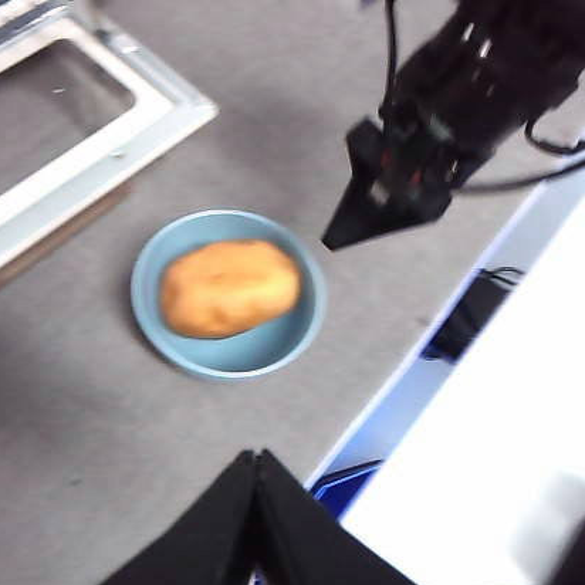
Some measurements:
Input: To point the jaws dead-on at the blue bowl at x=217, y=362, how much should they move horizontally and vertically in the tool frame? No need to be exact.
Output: 1 in to the left, 4 in down
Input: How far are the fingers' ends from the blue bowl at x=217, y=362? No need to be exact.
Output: 13 in
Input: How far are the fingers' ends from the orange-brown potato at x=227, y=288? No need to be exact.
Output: 12 in
